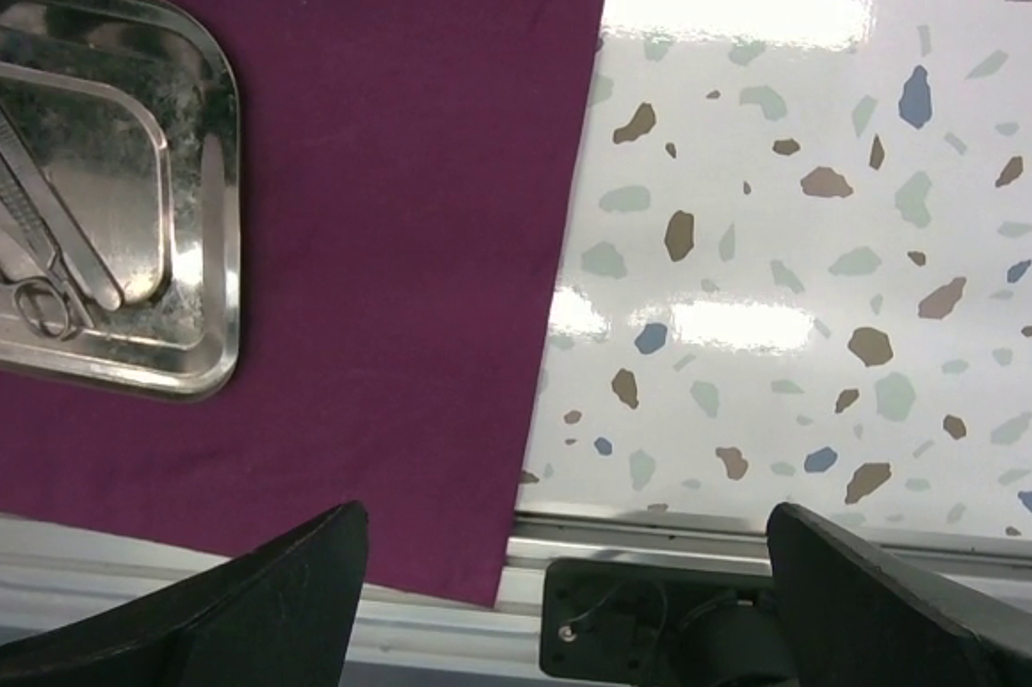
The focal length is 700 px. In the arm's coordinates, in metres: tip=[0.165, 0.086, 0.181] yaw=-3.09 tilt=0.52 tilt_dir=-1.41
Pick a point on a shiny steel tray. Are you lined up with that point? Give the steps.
Shiny steel tray: pixel (118, 93)
Where the gripper would land: (596, 336)
Gap right in the image ≈ -0.194 m
Gap up in the image ≈ 0.101 m
Image right, in the arm's axes = (cos(yaw), sin(yaw)) = (cos(-3.09), sin(-3.09)) = (-0.999, -0.052)
Image up, in the arm's axes = (-sin(yaw), cos(yaw)) = (0.052, -0.999)
Move = gap right · image right + gap up · image up = -0.194 · (-0.999, -0.052) + 0.101 · (0.052, -0.999) = (0.199, -0.091) m
Target = tip + move = (0.165, 0.086) + (0.199, -0.091) = (0.364, -0.005) m
Distance to move = √(0.199² + (-0.091)²) = 0.219 m
Lined up (within 0.02 m)? 0.219 ≥ 0.02, so no
